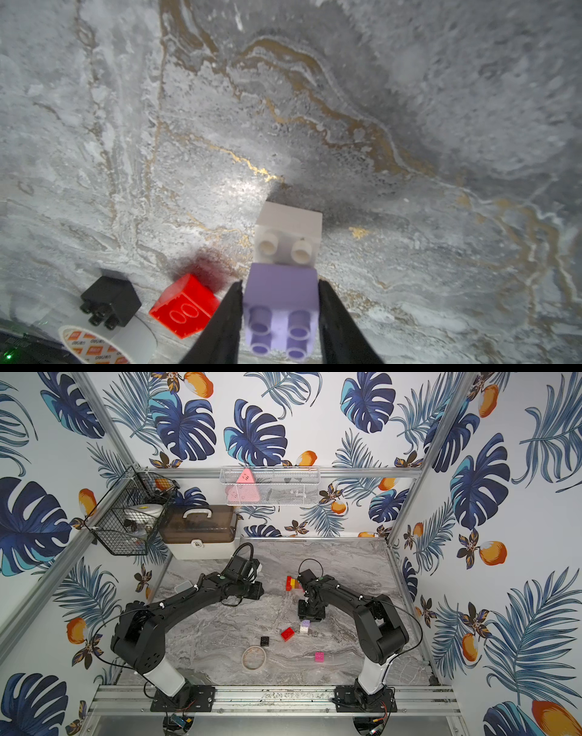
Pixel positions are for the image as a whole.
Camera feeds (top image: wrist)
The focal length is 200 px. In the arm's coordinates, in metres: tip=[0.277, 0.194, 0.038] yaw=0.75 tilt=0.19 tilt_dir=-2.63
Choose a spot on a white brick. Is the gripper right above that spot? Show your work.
White brick: at (287, 231)
Where the gripper would land: (284, 294)
Error right in the picture ≈ 0.000 m
Error up in the picture ≈ 0.025 m
Picture right, in the arm's axes = (cos(yaw), sin(yaw)) = (cos(0.75), sin(0.75)) = (0.732, 0.682)
Picture up, in the arm's axes = (-sin(yaw), cos(yaw)) = (-0.682, 0.732)
Move = error right × picture right + error up × picture up = 0.000 × (0.732, 0.682) + 0.025 × (-0.682, 0.732) = (-0.017, 0.018) m
Goal = tip + move = (0.277, 0.194) + (-0.017, 0.018) = (0.260, 0.212) m
Length of the move = √((-0.017)² + 0.018²) = 0.025 m
Lined up (within 0.02 m)? 0.025 ≥ 0.02, so no
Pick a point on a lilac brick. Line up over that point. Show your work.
Lilac brick: at (280, 309)
Where the gripper would land: (284, 294)
Error right in the picture ≈ 0.001 m
Error up in the picture ≈ 0.009 m (as if seen from straight overhead; perspective puts the point's pixel below the landing spot)
Picture right, in the arm's axes = (cos(yaw), sin(yaw)) = (cos(0.75), sin(0.75)) = (0.732, 0.682)
Picture up, in the arm's axes = (-sin(yaw), cos(yaw)) = (-0.682, 0.732)
Move = error right × picture right + error up × picture up = 0.001 × (0.732, 0.682) + 0.009 × (-0.682, 0.732) = (-0.005, 0.007) m
Goal = tip + move = (0.277, 0.194) + (-0.005, 0.007) = (0.272, 0.201) m
Length of the move = √((-0.005)² + 0.007²) = 0.009 m
Lined up before the move (within 0.02 m)? 0.009 < 0.02, so yes
